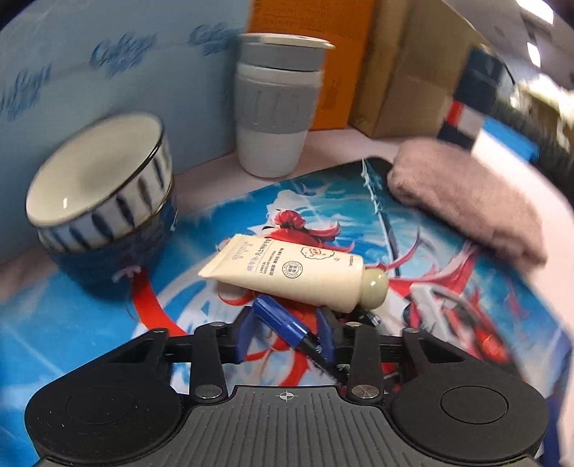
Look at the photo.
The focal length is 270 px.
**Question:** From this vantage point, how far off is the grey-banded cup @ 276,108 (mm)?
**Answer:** Maybe 200 millimeters.

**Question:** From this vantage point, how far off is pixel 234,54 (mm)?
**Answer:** Maybe 198 millimeters.

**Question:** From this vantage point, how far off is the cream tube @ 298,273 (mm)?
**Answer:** Maybe 157 millimeters.

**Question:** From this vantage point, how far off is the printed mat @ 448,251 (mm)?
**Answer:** Maybe 232 millimeters.

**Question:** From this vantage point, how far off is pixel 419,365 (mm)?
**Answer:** Maybe 70 millimeters.

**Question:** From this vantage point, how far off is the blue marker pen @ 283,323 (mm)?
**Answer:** Maybe 149 millimeters.

